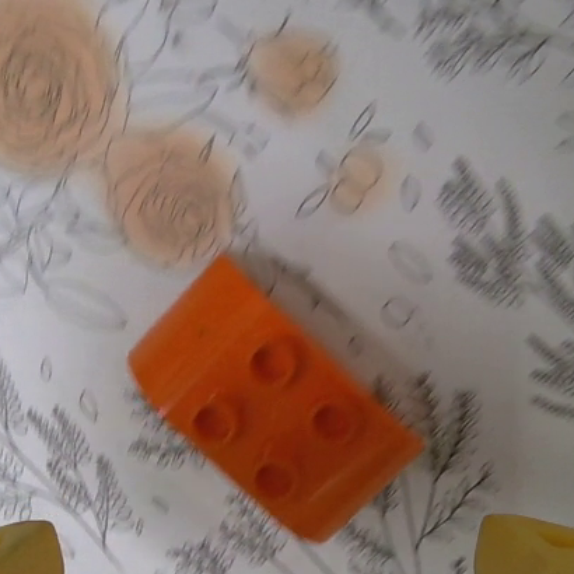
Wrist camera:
Measured across, the orange brick comes to 3 cm.
By my estimate, the orange brick is 11 cm from the camera.
